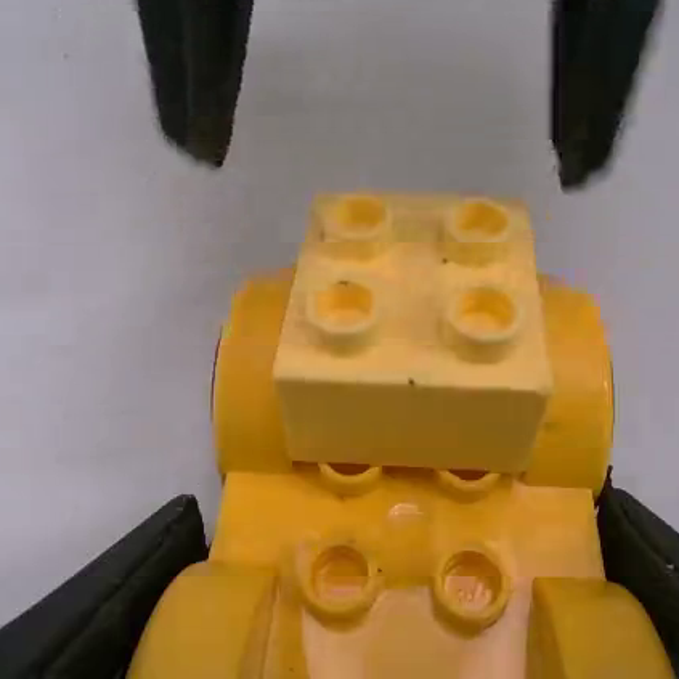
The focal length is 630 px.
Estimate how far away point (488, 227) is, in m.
0.092
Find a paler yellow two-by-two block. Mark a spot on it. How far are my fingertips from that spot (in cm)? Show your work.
Where the fingertips would meet: at (398, 527), depth ≈ 9.5 cm
Paler yellow two-by-two block: at (411, 334), depth ≈ 7.6 cm
Ahead = object depth − fingertip depth = 7.6 − 9.5 = -1.9 cm
Right of the fingertips ≈ 0.1 cm
Down from the fingertips ≈ -3.0 cm
Total distance = √(ahead² + right² + down²) = √((-1.9)² + 0.1² + (-3.0)²) = 3.6 cm
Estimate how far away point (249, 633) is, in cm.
6.7
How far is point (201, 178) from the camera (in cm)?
15.7
